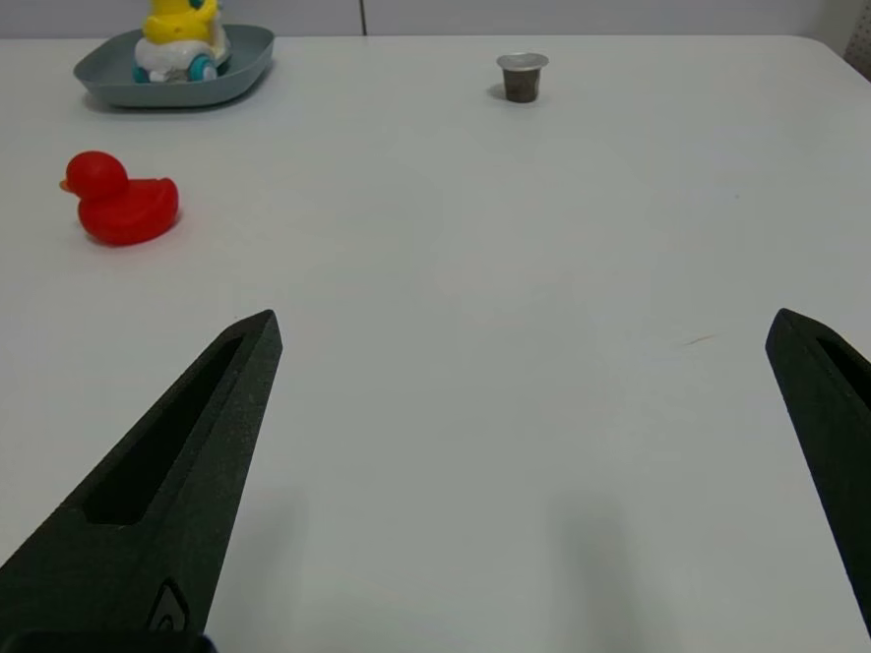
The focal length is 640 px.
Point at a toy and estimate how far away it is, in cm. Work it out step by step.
Location: (127, 209)
Edge pixels: (101, 242), (128, 178)
Size in pixels = √((128 − 101)² + (242 − 178)²) = 69 px
True size ≈ 3.6 cm
Depth = focal length × true size / size in pixels = 640 × 3.6 / 69 = 33.4 cm
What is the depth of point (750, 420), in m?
0.239
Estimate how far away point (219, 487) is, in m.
0.090
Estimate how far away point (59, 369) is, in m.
0.265
